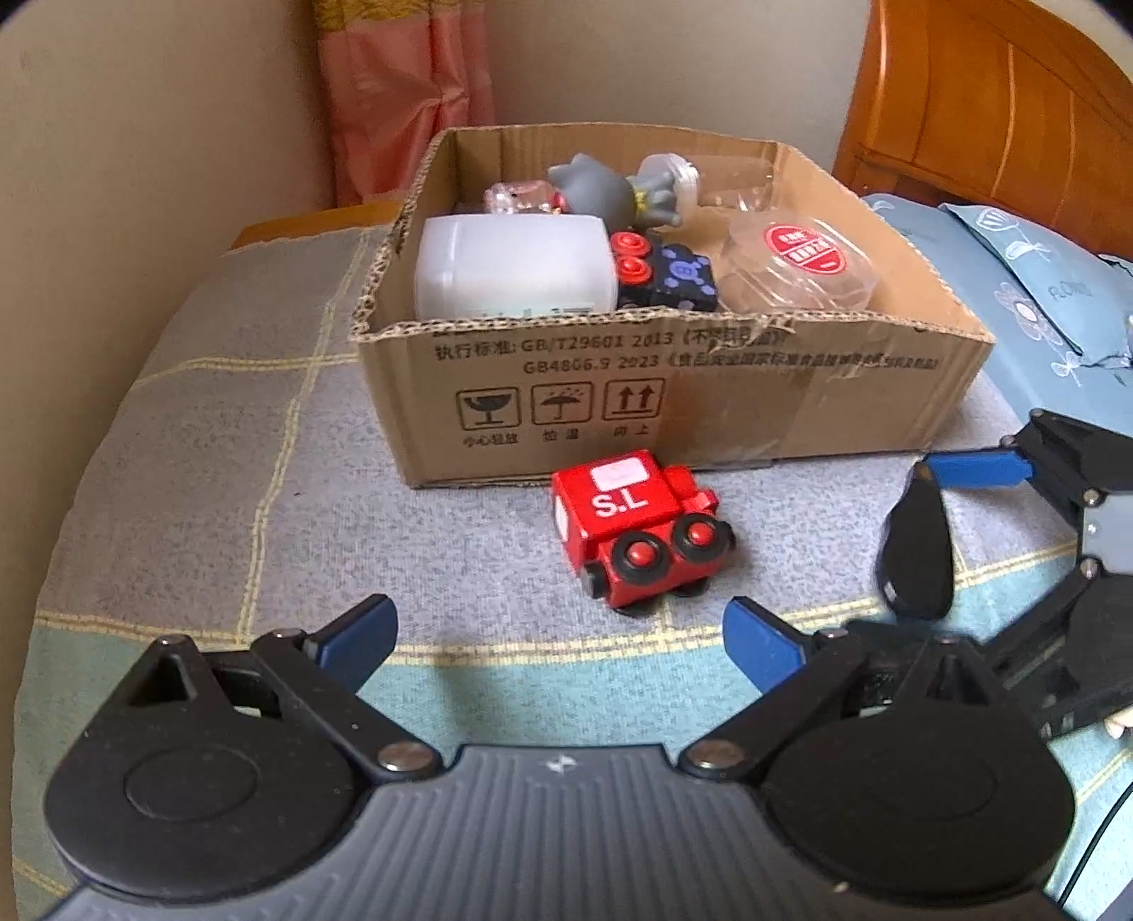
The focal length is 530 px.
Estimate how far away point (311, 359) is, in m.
0.251
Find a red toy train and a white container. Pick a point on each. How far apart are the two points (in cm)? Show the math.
Red toy train: pixel (643, 532), depth ≈ 16.5 cm
White container: pixel (478, 263), depth ≈ 20.2 cm
Difference in the image plane ≈ 12.0 cm
Depth difference = 20.2 − 16.5 = 3.7 cm
Straight-line distance = √(difference in the image plane² + depth difference²) = √(12.0² + 3.7²) = 12.6 cm
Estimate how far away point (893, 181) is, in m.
0.739
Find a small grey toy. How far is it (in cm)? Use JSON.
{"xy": [639, 202], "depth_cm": 27.2}
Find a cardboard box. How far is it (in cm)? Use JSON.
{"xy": [478, 401], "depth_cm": 16.9}
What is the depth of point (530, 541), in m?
0.194
